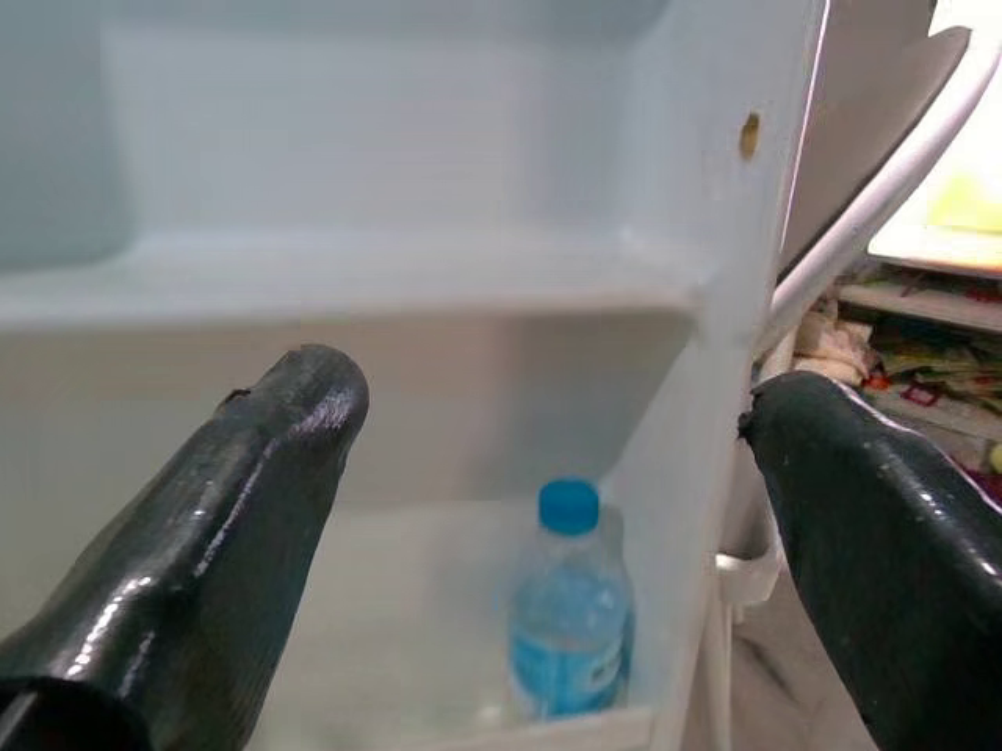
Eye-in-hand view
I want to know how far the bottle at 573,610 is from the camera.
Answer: Approximately 32.1 centimeters
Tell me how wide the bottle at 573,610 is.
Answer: Approximately 6.4 centimeters
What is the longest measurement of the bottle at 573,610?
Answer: Approximately 12.2 centimeters
